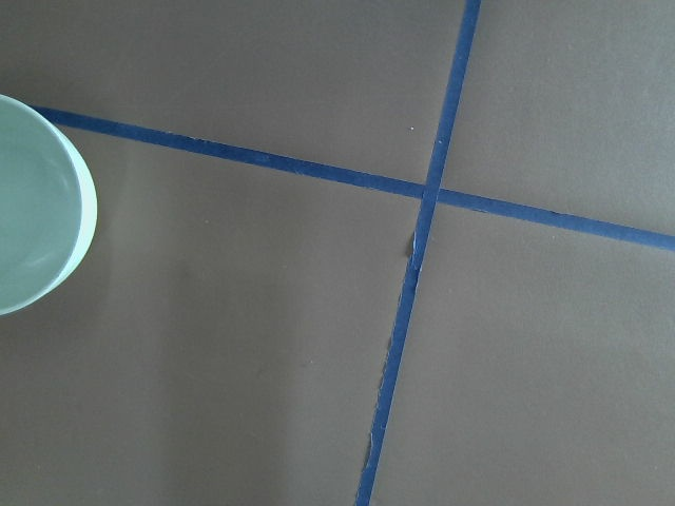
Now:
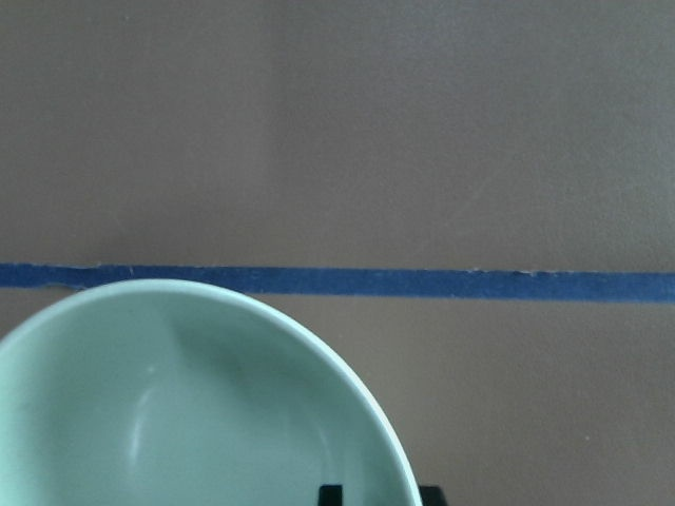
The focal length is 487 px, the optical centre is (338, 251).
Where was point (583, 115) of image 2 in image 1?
[234, 66]
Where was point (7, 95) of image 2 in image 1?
out of view
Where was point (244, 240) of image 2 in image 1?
[56, 96]
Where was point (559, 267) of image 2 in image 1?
[209, 138]
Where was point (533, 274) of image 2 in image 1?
[196, 140]
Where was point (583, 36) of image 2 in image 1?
[242, 27]
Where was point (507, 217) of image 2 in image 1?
[189, 110]
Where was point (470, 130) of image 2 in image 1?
[180, 62]
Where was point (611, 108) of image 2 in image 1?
[247, 66]
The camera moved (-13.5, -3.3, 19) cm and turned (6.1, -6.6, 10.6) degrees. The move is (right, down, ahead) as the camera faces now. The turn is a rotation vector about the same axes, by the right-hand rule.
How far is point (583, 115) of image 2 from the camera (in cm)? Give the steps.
Match in image 1: (234, 66)
Lens distortion: small
Without the rotation = (234, 66) rotated by (-6.1, 6.6, -10.6) degrees = (268, 142)
Parallax in x = 268 − 583 = -315 px
Pixels from centre = 268 − 338 = -70 px
Depth = (focal length × move right − pixels from centre × move ahead) ÷ parallax = (487 × (-13.5) − (-70) × 19) ÷ (-315) = (-6574.5 − (-1330)) ÷ (-315) = -5244.5 ÷ (-315) = 16.6 cm
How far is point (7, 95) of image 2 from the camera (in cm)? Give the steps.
Match in image 1: out of view, so can't triangulate
Depth ≈ 19.3 cm
